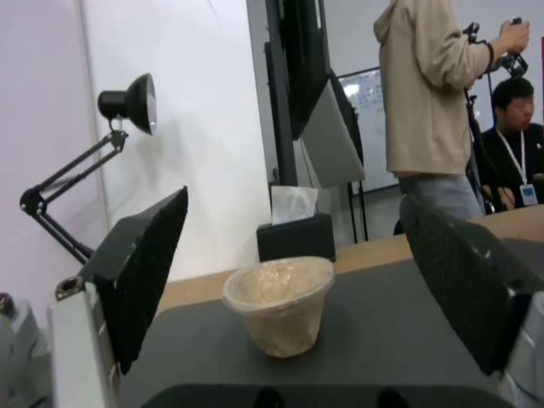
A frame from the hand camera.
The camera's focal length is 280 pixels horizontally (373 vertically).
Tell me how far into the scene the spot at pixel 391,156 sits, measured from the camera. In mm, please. That's 1342 mm.
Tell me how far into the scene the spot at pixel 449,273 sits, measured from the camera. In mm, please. That's 94 mm.
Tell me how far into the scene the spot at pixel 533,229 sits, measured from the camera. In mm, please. That's 652 mm.
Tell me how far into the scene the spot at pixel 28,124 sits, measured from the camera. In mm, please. That's 869 mm.
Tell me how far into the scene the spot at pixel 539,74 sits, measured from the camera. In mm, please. That's 2843 mm.
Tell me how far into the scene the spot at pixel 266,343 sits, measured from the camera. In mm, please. That's 310 mm.
